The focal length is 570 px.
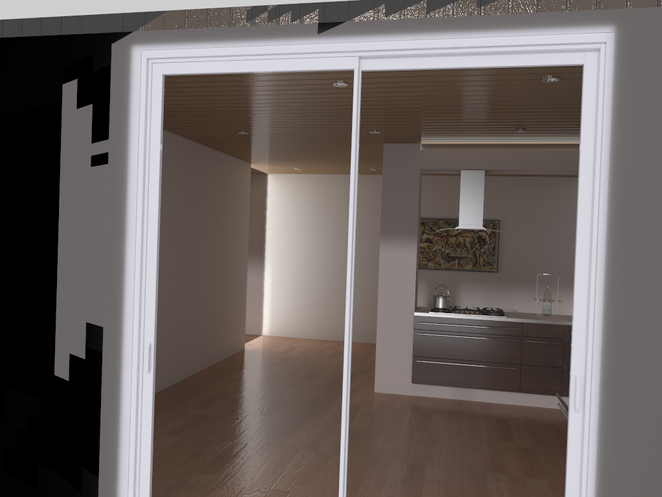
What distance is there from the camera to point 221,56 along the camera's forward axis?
294cm

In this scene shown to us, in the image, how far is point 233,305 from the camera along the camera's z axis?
7888mm

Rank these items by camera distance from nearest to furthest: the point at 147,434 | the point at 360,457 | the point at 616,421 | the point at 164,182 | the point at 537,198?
the point at 616,421 → the point at 147,434 → the point at 360,457 → the point at 164,182 → the point at 537,198

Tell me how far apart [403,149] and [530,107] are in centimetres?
195

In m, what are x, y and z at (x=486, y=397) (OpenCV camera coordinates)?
(1.63, 1.56, 5.99)

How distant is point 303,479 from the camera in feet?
12.8

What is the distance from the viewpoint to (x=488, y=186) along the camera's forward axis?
8811 mm

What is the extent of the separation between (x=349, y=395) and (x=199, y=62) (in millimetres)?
1867

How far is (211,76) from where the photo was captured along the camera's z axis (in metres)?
3.82

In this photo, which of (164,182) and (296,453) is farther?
(164,182)

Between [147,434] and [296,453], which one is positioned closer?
[147,434]

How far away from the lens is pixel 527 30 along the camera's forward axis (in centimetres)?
260

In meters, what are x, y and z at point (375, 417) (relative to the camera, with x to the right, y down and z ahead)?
(0.41, 1.57, 5.36)

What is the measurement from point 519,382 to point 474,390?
1.56ft

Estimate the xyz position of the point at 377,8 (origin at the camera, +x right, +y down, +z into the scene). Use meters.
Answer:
(0.22, -1.15, 2.75)

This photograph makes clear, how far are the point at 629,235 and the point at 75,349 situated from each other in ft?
9.27

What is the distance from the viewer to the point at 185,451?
434 cm

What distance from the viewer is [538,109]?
14.5ft

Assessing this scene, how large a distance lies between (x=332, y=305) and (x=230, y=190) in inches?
109

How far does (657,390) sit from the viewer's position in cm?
250

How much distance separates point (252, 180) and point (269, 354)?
308 cm

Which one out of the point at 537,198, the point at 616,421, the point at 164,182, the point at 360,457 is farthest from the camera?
the point at 537,198

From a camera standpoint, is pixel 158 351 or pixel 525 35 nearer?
pixel 525 35
